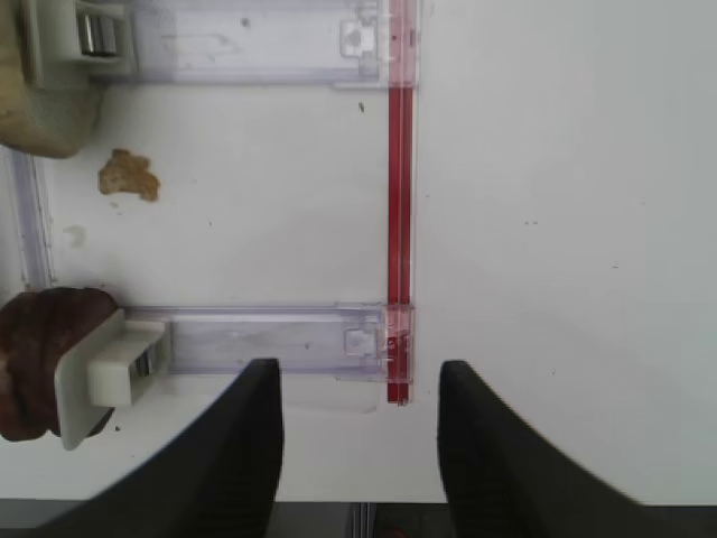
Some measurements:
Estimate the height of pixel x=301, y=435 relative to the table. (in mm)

around 0mm

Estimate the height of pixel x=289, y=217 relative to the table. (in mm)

around 0mm

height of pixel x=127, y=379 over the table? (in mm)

around 45mm

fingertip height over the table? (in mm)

around 131mm

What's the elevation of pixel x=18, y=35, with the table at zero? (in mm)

around 66mm

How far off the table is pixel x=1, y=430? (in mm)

around 58mm

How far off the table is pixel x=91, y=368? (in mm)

around 46mm

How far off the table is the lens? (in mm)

around 239mm

